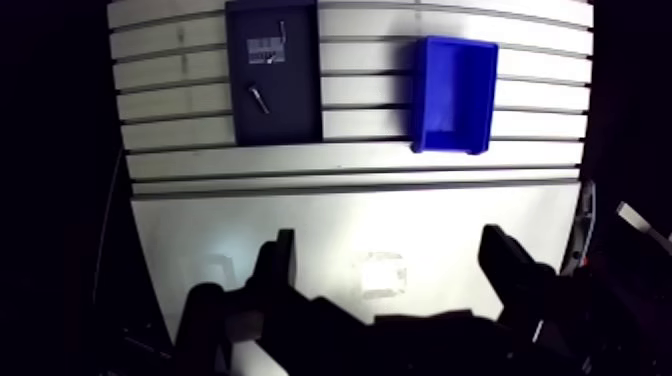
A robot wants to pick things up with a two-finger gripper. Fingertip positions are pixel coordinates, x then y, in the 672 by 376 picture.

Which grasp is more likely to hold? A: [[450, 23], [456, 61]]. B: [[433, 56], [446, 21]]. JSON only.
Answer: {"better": "A", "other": "off_balance"}

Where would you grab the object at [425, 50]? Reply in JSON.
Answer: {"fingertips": [[454, 25], [455, 58]]}

